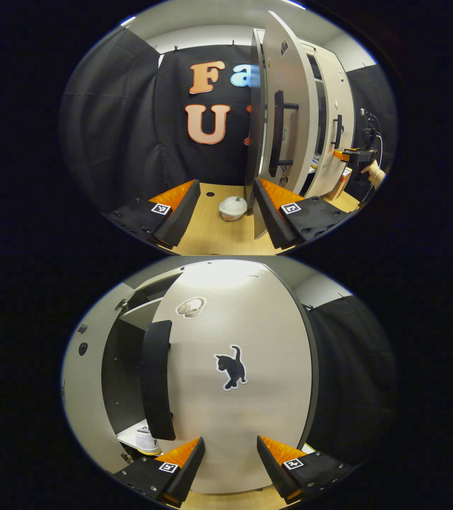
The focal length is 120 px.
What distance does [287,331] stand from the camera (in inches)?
5.22

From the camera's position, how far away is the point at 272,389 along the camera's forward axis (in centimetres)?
13.9

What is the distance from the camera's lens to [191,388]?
13.1 cm

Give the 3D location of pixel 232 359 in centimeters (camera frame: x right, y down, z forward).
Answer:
(0.6, -3.5, 13.1)

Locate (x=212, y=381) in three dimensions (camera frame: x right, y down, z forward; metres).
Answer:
(-0.017, -0.005, 0.132)

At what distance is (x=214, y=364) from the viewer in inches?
5.11

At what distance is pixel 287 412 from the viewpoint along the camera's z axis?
0.145m

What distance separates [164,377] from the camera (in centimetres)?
9.2

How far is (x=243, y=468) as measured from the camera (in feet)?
0.501

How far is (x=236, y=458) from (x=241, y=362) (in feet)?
0.551

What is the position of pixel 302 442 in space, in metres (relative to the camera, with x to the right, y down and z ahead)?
(0.149, 0.128, 0.158)

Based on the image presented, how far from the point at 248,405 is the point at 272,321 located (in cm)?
13.9

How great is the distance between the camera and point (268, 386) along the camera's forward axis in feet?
0.454

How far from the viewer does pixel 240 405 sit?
0.453 feet

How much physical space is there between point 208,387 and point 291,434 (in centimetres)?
16.1

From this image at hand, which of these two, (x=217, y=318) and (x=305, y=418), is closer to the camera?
(x=217, y=318)

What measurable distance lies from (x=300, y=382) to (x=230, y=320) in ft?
0.461

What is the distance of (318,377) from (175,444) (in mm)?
260

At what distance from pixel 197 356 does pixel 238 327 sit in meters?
0.069
